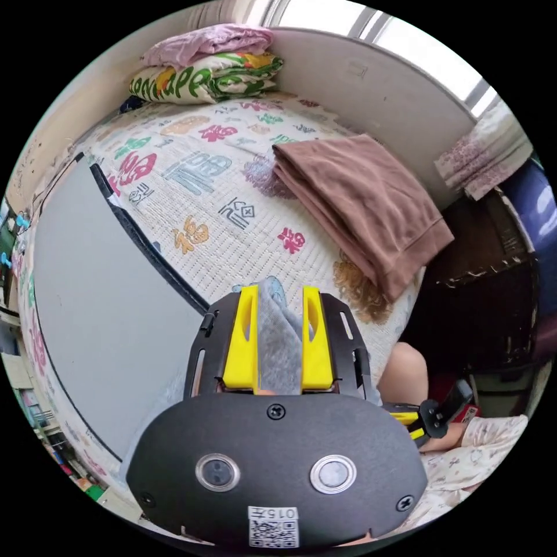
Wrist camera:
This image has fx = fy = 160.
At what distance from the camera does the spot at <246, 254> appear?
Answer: Around 10.1 in.
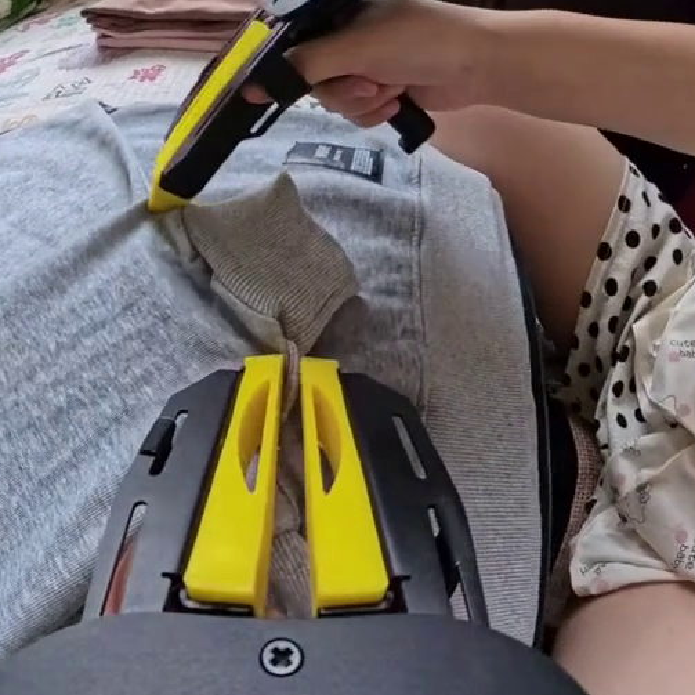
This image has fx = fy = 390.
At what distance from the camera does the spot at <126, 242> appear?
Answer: Around 8.2 in.
